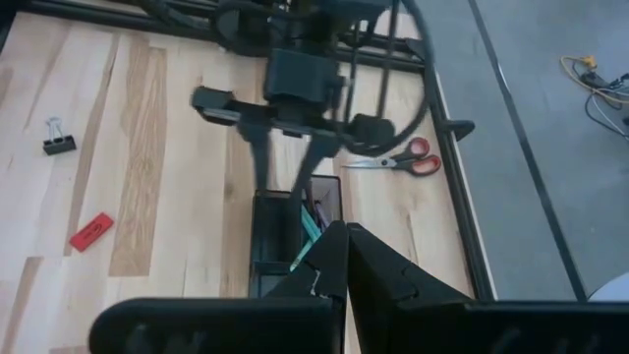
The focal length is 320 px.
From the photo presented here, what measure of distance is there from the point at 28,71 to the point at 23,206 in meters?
0.209

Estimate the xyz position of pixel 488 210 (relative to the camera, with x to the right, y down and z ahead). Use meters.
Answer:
(0.943, 0.177, 1.724)

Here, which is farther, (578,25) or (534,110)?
(578,25)

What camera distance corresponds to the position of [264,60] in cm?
58.4

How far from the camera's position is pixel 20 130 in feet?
1.391

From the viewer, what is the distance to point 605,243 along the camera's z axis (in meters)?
1.860

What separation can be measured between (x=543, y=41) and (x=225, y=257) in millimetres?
3098

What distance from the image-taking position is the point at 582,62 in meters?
2.552

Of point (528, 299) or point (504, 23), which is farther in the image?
point (504, 23)

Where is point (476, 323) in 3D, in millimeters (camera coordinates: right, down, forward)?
(18, 16, 35)

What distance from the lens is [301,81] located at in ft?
0.816

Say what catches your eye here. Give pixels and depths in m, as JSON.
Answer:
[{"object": "black clip", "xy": [60, 138], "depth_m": 0.427}]

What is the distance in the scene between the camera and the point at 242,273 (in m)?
0.433

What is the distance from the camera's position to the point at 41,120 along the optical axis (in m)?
0.437

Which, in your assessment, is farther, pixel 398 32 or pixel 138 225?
pixel 398 32

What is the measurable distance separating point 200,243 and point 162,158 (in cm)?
13.8

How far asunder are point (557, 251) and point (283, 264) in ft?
6.334

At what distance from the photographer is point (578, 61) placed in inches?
100.00
